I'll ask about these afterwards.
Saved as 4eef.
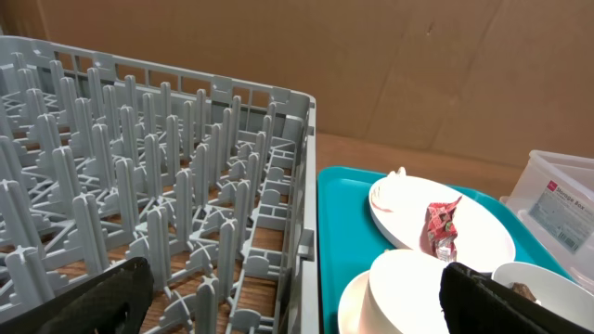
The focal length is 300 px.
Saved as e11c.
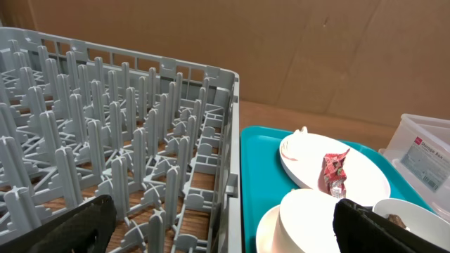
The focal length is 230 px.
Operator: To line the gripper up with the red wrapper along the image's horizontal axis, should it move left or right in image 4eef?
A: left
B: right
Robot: B
